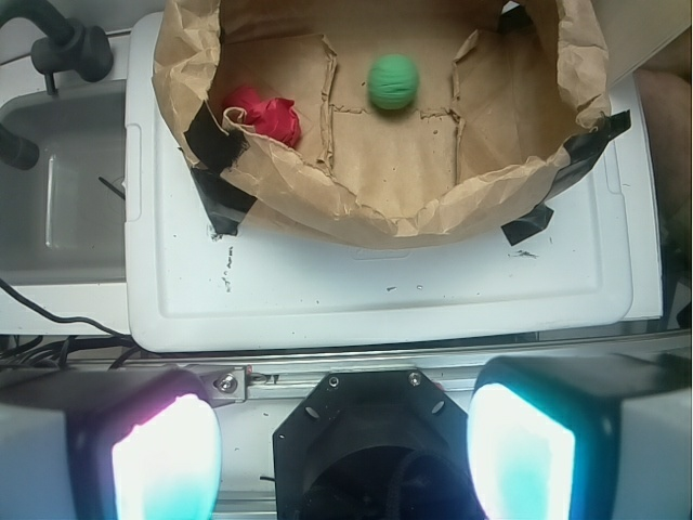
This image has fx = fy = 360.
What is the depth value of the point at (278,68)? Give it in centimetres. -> 28.9
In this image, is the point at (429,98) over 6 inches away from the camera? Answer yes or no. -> yes
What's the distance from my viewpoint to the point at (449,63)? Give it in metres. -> 0.288
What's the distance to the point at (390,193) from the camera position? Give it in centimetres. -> 28.4
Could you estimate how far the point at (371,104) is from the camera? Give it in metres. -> 0.291
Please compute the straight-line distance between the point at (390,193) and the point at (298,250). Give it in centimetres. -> 8.7
